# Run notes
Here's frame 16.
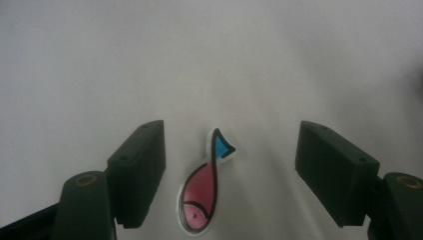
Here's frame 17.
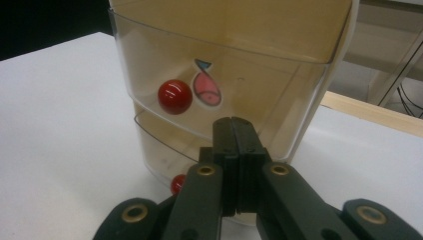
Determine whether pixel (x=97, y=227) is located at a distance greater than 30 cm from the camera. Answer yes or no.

no

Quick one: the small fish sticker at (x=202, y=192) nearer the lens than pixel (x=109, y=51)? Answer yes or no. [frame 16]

yes

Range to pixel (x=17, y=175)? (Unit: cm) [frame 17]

22.1 cm

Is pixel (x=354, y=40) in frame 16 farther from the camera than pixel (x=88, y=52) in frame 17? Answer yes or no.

no

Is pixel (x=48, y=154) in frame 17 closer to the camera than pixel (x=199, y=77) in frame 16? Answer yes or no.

no

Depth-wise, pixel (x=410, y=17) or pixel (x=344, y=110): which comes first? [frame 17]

pixel (x=344, y=110)

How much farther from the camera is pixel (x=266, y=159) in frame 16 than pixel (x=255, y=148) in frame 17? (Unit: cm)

4.4 cm

